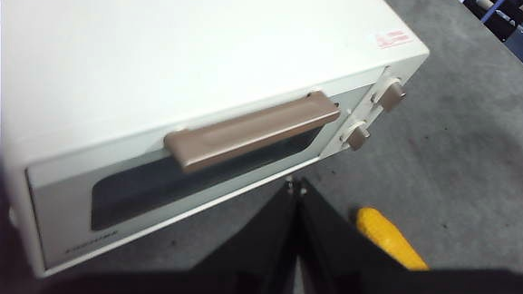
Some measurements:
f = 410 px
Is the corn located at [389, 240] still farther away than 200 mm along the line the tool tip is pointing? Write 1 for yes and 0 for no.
1

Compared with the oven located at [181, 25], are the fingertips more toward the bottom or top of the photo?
bottom

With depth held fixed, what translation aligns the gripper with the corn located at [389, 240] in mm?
right 102; down 229

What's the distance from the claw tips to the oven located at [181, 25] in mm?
224

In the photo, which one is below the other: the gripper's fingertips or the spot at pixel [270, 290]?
the spot at pixel [270, 290]

